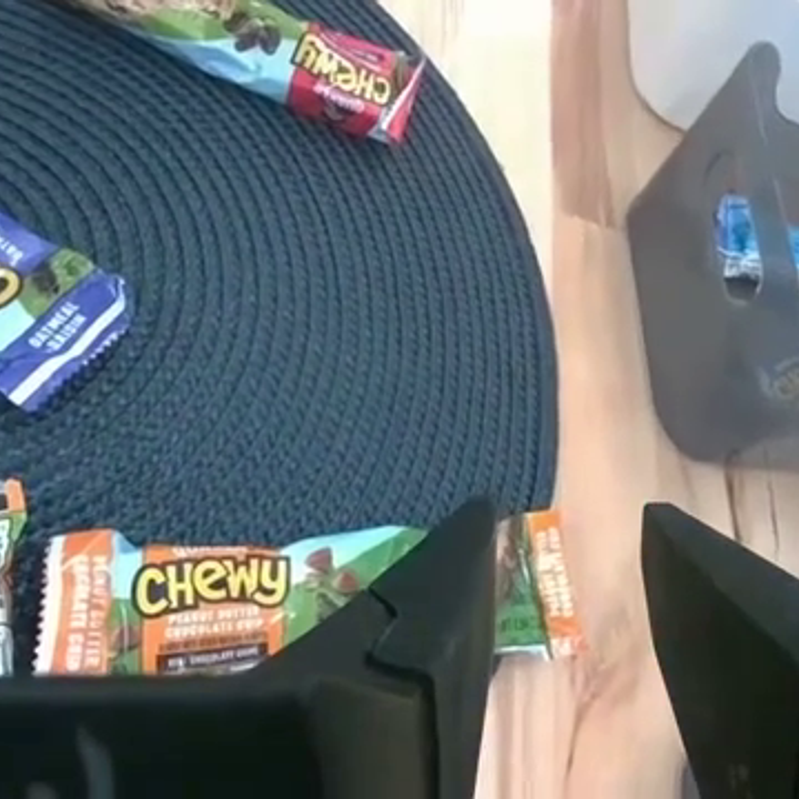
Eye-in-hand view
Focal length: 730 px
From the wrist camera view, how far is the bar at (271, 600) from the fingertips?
9.5 cm
